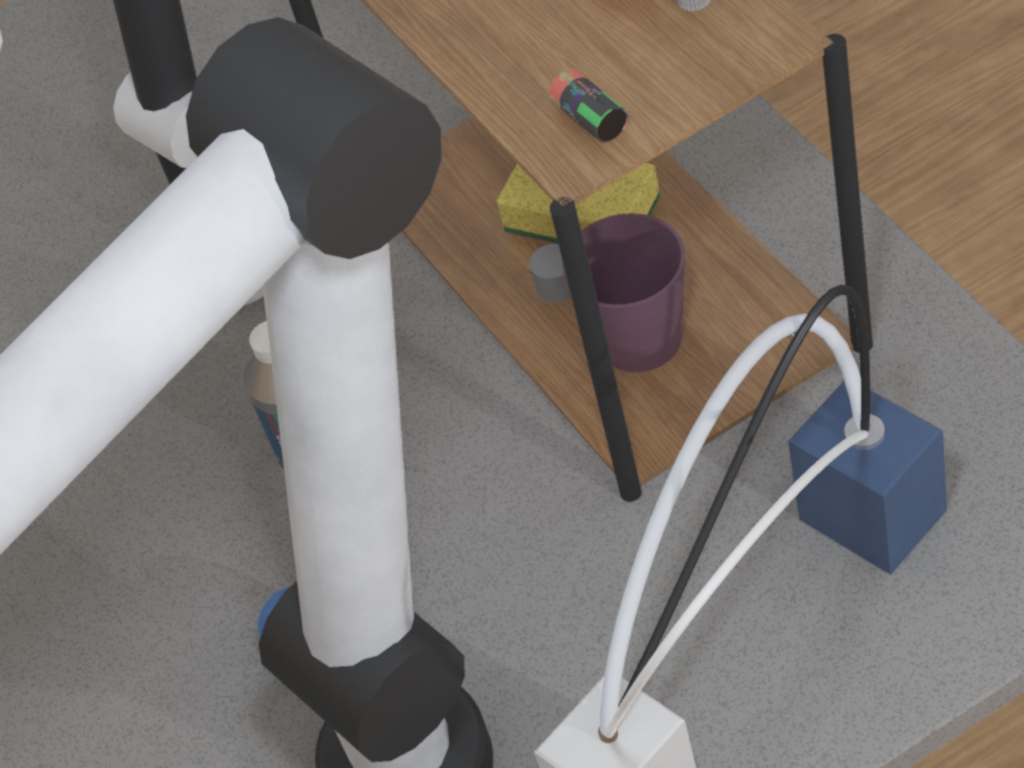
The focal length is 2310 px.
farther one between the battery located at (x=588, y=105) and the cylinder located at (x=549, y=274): The cylinder.
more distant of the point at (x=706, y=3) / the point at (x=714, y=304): The point at (x=714, y=304).
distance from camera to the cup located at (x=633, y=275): 5.8 ft.
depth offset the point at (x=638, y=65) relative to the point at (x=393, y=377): 0.7 ft.
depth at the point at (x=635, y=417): 5.7 ft.
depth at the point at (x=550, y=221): 6.0 ft.
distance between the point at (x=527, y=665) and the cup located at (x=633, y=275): 1.1 ft.
